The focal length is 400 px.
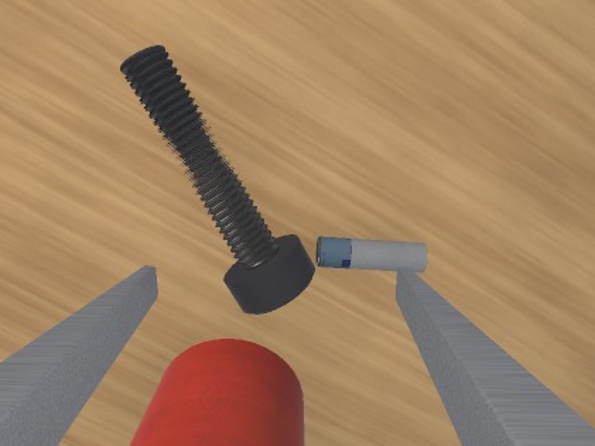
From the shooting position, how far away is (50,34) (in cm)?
16.5

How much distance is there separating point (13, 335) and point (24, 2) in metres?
0.163

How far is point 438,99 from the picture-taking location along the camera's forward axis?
17.4 centimetres

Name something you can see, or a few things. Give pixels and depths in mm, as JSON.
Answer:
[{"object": "bolt", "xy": [231, 208], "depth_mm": 160}, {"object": "battery", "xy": [370, 254], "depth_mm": 181}]

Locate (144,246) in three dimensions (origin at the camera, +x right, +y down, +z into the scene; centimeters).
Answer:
(-7.5, 1.1, 19.4)

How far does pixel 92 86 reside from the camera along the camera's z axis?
17.2 cm

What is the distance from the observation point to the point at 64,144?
0.588 ft

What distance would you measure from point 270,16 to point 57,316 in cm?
18.2

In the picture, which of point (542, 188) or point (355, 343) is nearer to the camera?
point (542, 188)

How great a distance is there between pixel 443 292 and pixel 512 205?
54mm

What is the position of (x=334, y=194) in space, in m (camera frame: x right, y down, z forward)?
(0.017, -0.014, 0.187)

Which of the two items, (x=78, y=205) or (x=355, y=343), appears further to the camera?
(x=355, y=343)

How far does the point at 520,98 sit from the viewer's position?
17.4 cm

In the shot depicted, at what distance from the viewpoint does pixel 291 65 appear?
17.0 cm

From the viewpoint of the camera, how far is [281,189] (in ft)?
0.611

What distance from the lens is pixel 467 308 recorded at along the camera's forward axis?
0.205 metres

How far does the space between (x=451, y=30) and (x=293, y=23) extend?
0.067 m
